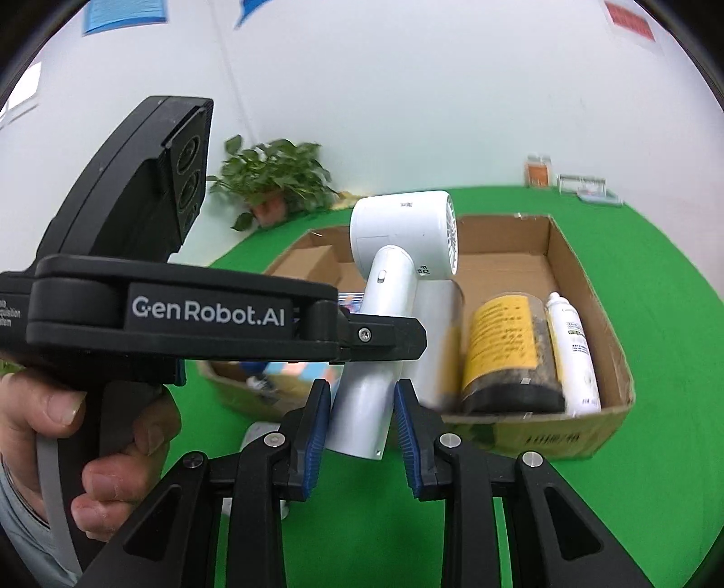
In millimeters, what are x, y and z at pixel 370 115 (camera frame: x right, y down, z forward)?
(31, -692, 792)

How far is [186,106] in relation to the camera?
0.07 metres

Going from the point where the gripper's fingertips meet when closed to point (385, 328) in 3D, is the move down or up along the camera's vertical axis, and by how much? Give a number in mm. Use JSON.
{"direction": "up", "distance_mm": 31}

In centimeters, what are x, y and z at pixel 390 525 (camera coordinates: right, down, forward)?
(2.4, 17.0, 17.9)

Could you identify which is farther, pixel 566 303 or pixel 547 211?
pixel 547 211

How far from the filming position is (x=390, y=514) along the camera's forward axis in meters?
0.19

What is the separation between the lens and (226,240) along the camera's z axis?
3.133ft

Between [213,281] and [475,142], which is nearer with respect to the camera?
[213,281]

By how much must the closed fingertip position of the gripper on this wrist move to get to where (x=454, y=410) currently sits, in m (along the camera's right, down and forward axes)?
(0.068, 0.034, 0.063)

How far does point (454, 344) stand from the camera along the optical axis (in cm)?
22.8

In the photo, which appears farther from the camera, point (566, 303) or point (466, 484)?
point (566, 303)

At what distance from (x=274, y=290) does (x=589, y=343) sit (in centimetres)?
29.5

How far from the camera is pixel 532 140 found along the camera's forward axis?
653 mm

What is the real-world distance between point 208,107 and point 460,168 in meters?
0.94

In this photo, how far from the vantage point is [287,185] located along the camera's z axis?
33.96 inches

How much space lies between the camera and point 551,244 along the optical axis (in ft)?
1.15

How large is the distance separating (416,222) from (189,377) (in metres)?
0.43

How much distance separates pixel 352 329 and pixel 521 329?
0.15 meters

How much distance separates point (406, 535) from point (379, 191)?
1.03 metres

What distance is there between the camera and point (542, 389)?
0.15 meters

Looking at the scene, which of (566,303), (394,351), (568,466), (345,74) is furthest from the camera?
(345,74)

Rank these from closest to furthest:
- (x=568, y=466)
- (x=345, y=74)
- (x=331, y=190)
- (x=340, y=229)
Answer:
(x=568, y=466), (x=340, y=229), (x=345, y=74), (x=331, y=190)

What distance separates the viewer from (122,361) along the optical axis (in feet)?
0.20

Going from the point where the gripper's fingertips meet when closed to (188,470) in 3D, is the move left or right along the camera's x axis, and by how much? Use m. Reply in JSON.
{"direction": "left", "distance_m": 0.048}

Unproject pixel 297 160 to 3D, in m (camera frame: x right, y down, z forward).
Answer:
(-0.224, -0.538, 0.854)

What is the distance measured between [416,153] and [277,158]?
0.49 m

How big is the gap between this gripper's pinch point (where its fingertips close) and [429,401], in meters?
0.07
